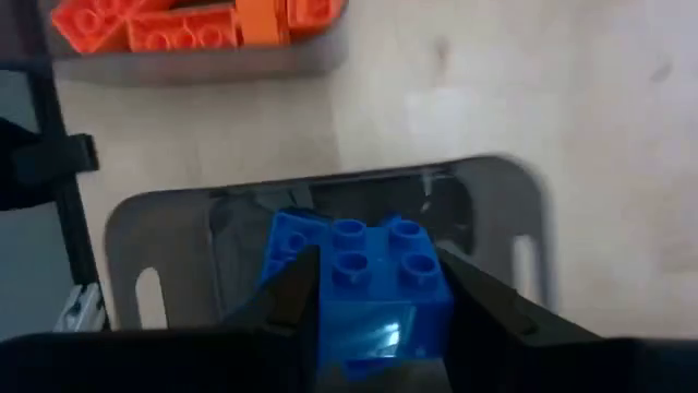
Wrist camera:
For a person standing opposite the camera and facing it, which side of the orange block located at (x=194, y=27) is the blue block located at (x=386, y=298) on from their point of view, left or right?
left

Would it be accurate to say the blue block located at (x=386, y=298) is farther from the camera than the orange block located at (x=194, y=27)?
no

Assuming the lens faces south, is the blue block located at (x=386, y=298) east or west of the orange block located at (x=194, y=27)?
west

Treated as a south-up map, would the orange block located at (x=194, y=27) lie to the south of the blue block located at (x=386, y=298)?
yes

Suppose you list the objects from nearest to farthest relative to the camera. Is the blue block located at (x=386, y=298) listed later than the orange block located at (x=194, y=27)?
no

